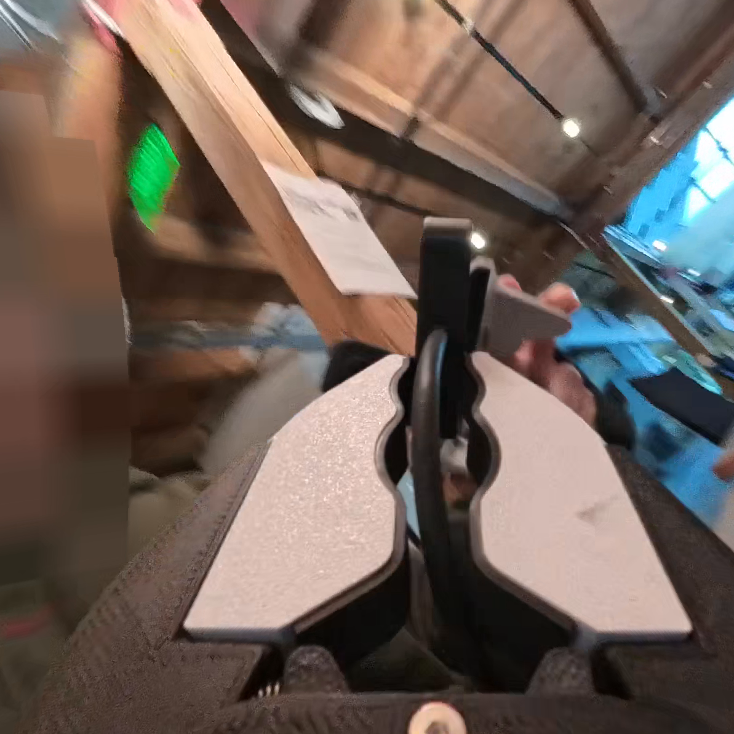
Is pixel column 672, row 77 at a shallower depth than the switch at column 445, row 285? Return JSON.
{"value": false}
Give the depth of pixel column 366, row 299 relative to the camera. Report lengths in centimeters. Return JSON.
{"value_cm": 118.7}
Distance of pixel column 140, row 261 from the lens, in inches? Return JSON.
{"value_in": 124.9}
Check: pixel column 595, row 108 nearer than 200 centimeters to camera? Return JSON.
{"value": false}
